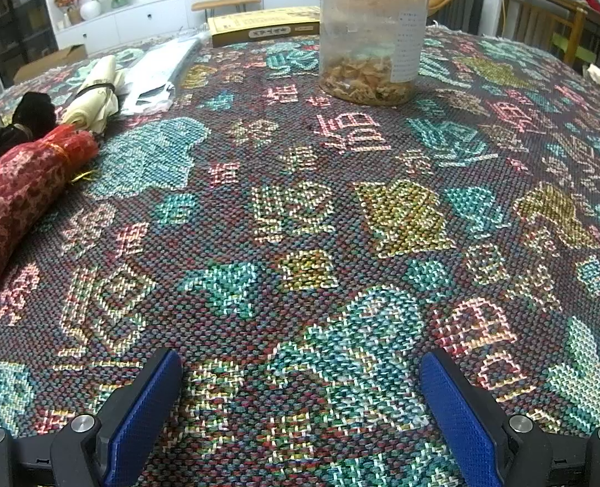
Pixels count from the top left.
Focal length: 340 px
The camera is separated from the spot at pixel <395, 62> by 9 inches.
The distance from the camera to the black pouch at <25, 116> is 9 inches.
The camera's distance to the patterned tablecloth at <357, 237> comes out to 6 inches.
